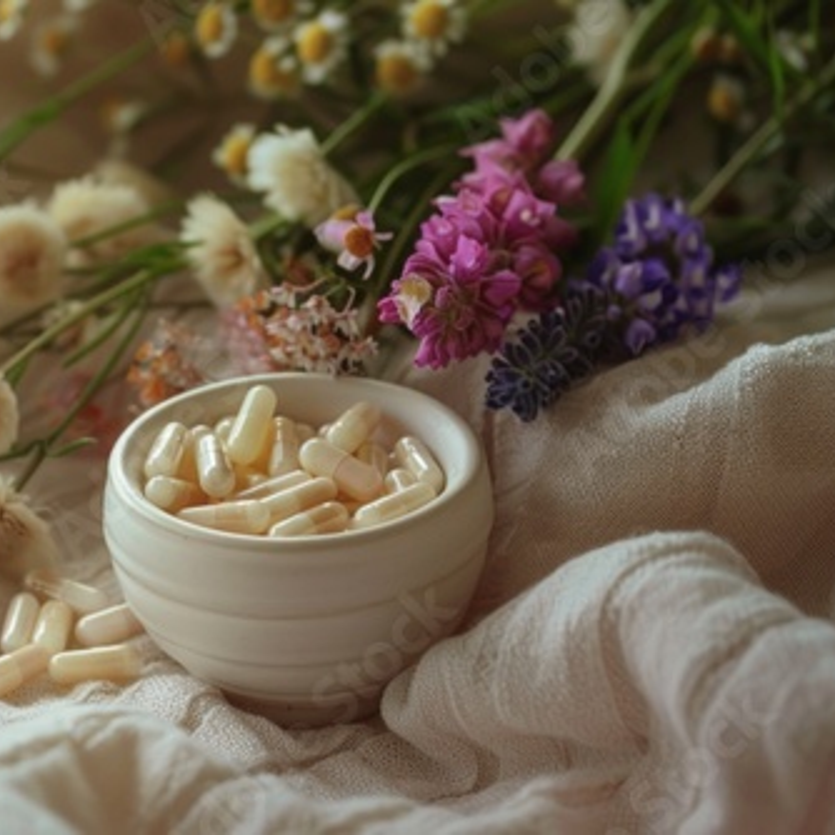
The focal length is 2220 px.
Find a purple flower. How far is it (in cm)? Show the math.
Location: (616, 306)
Edge pixels: (488, 406), (703, 238)
Size in the image = √((703 - 488)² + (406 - 238)²) = 273 px
Real size ≈ 6.2 cm
Distance = focal length · real size / size in the image = 2220 · 6.2 / 273 = 50.4 cm
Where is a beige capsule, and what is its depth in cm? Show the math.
Location: (231, 516)
Edge pixels: (178, 516), (271, 516)
Size in the image = 271 - 178 = 93 px
Real size ≈ 1.9 cm
Distance = focal length · real size / size in the image = 2220 · 1.9 / 93 = 45.4 cm
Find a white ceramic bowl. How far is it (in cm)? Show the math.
Location: (303, 583)
Edge pixels: (123, 588), (483, 538)
Size in the image = √((483 - 123)² + (588 - 538)²) = 363 px
Real size ≈ 7.4 cm
Distance = focal length · real size / size in the image = 2220 · 7.4 / 363 = 45.3 cm
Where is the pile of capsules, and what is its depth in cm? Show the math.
Location: (288, 471)
Edge pixels: (143, 468), (443, 476)
Size in the image = √((443 - 143)² + (476 - 468)²) = 300 px
Real size ≈ 6.4 cm
Distance = focal length · real size / size in the image = 2220 · 6.4 / 300 = 47.4 cm
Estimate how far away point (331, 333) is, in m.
0.492
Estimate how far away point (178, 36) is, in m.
0.618
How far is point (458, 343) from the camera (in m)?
0.483
